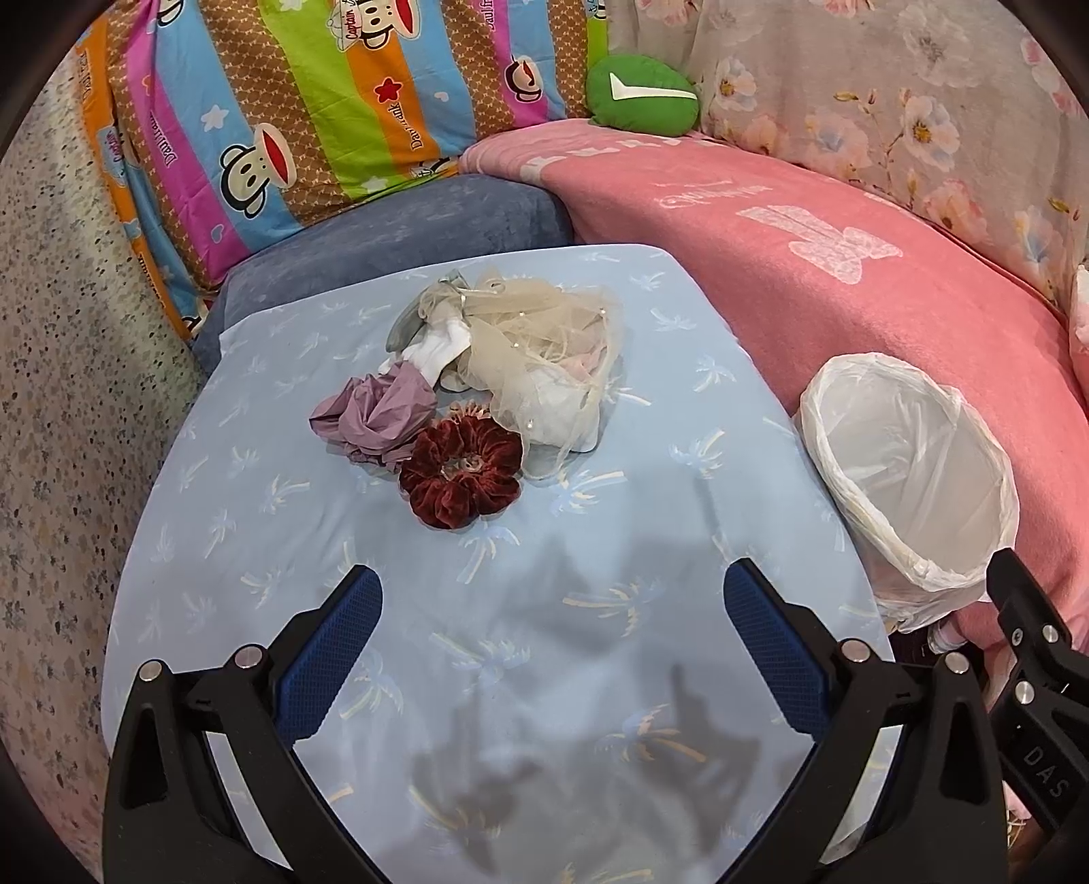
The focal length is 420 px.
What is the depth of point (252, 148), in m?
0.553
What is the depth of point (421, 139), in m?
0.810
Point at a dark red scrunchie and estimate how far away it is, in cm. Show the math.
Position in the image: (461, 471)
Endpoints: (409, 503), (517, 434)
Size in the image = √((517 − 409)² + (503 − 434)²) = 128 px
Actual size ≈ 8.7 cm
Distance = focal length × actual size / size in the image = 420 × 8.7 / 128 = 28.5 cm
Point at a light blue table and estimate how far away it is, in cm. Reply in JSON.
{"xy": [286, 565], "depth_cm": 25.5}
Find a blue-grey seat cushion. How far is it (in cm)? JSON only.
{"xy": [409, 232], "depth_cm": 68.0}
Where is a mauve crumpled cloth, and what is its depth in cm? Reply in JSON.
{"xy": [376, 417], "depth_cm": 27.4}
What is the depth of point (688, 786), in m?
0.157
